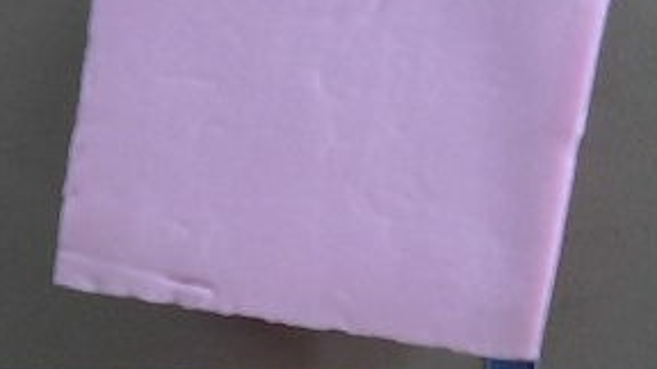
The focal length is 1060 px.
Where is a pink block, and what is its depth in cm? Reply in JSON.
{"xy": [343, 64], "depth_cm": 12.7}
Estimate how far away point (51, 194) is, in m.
0.185
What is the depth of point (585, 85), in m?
0.126
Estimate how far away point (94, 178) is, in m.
0.130
